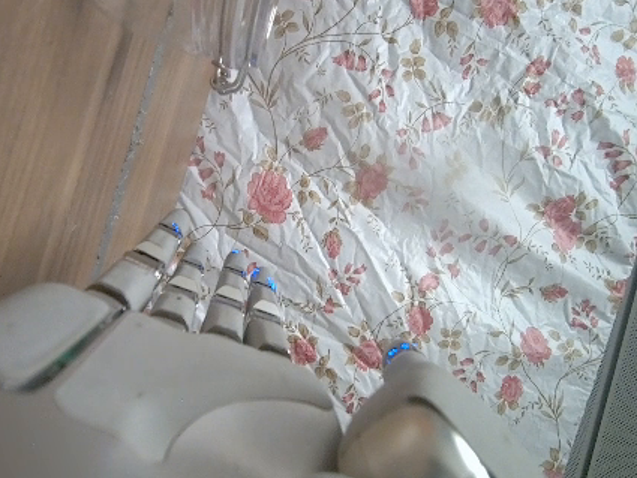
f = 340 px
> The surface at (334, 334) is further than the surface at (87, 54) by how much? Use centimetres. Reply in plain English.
The difference in camera distance, the surface at (334, 334) minus the surface at (87, 54), is 42 cm.
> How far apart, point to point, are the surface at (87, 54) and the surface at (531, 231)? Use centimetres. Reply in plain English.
The estimated distance from the surface at (531, 231) to the surface at (87, 54) is 71 cm.
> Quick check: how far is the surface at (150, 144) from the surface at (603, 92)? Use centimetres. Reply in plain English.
From the surface at (150, 144) to the surface at (603, 92) it is 75 cm.
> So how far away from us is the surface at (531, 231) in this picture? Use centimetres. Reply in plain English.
Measured from the camera, the surface at (531, 231) is 67 cm away.
